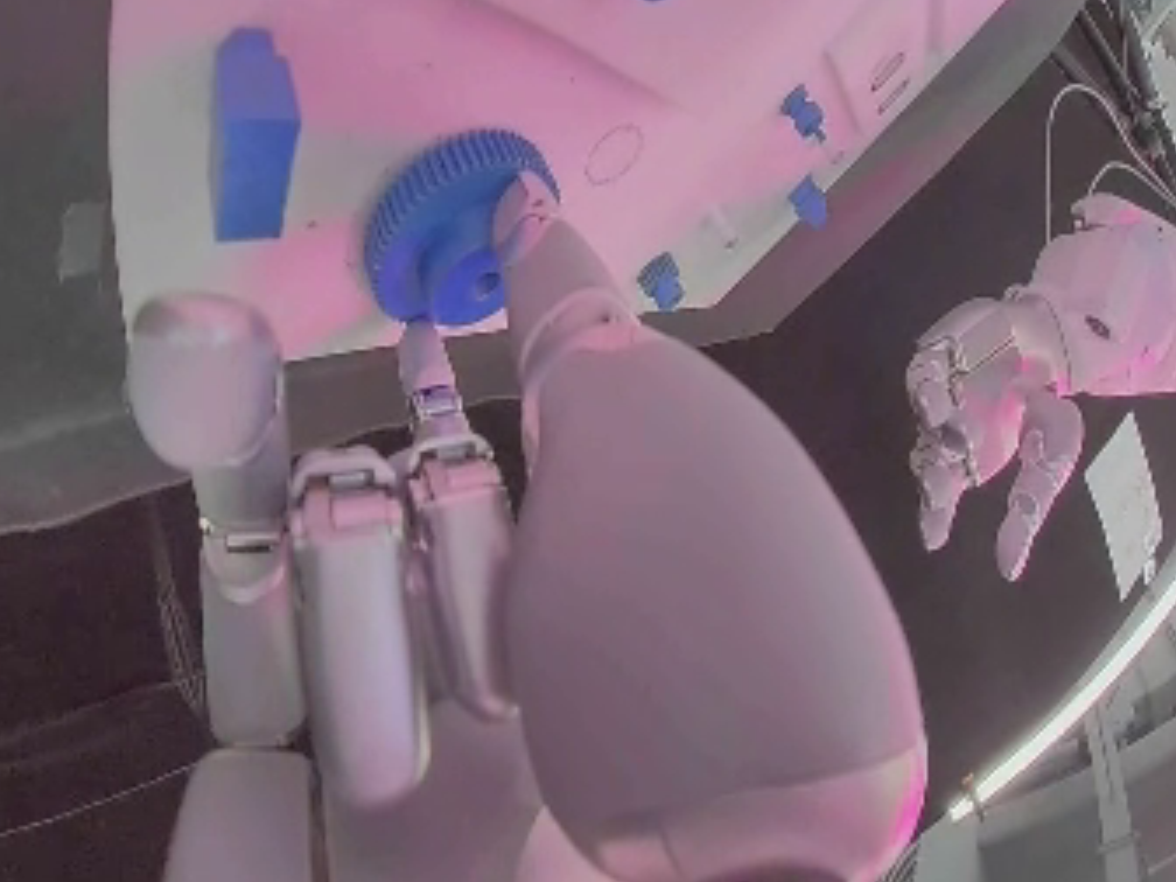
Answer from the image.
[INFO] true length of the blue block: 3.1 cm
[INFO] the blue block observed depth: 5.7 cm
